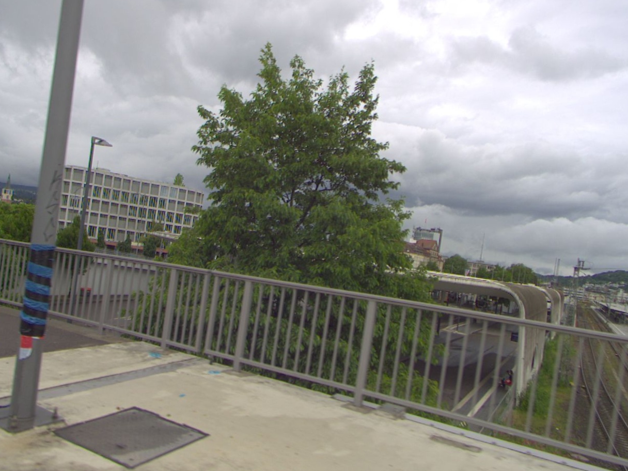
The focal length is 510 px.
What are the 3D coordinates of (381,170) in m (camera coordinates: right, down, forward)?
(1.33, -1.23, 10.33)

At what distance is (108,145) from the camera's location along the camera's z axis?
45.3 ft

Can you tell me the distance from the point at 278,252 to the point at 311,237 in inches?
31.6

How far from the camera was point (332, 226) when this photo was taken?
386 inches

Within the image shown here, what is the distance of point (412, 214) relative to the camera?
13.9m

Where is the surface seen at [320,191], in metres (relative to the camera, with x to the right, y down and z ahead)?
(0.16, -1.06, 13.01)

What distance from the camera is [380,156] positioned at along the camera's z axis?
38.7ft

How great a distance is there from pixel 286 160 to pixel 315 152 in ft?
7.15

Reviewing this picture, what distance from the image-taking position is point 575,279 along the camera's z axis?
4630 cm

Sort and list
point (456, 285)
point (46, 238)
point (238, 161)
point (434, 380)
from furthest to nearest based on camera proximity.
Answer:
point (434, 380) → point (456, 285) → point (238, 161) → point (46, 238)

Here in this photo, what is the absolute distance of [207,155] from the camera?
10.1 metres

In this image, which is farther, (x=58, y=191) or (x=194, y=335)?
(x=194, y=335)

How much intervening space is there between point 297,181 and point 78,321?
216 inches

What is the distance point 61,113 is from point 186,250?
8.40 metres

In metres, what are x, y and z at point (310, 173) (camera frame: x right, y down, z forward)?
(-0.09, -1.24, 10.67)

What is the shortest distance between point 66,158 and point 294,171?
744cm

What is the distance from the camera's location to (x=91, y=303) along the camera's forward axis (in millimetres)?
6342

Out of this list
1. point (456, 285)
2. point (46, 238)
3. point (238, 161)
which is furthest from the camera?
point (456, 285)

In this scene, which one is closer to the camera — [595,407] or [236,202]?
[236,202]

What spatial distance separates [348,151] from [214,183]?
10.1 feet

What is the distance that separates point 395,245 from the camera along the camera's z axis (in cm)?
1229

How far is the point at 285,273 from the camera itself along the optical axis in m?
11.0

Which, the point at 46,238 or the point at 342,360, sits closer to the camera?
the point at 46,238
